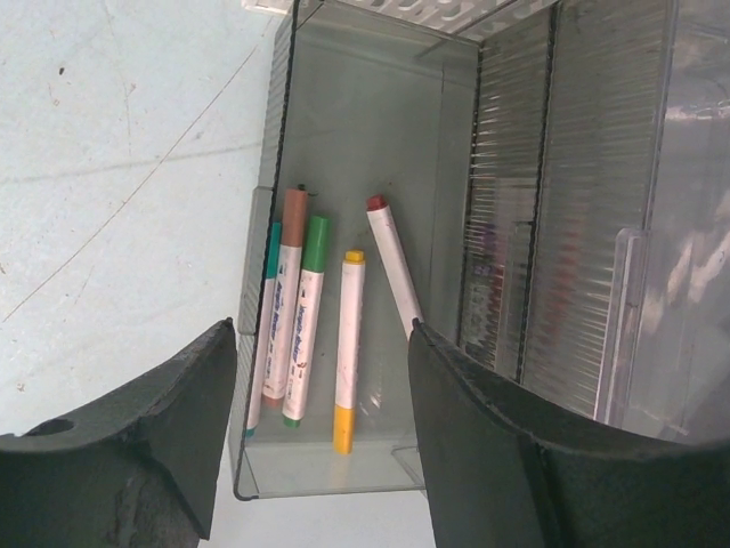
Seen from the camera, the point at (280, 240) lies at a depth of 267 millimetres.
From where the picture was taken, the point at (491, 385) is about 96 millimetres away.
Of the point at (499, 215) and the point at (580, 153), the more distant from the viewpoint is the point at (499, 215).
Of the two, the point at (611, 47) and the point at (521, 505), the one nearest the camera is the point at (521, 505).
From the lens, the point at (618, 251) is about 160 millimetres away.
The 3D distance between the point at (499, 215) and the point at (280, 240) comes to 114 millimetres.
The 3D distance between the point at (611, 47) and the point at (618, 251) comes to 69 millimetres.
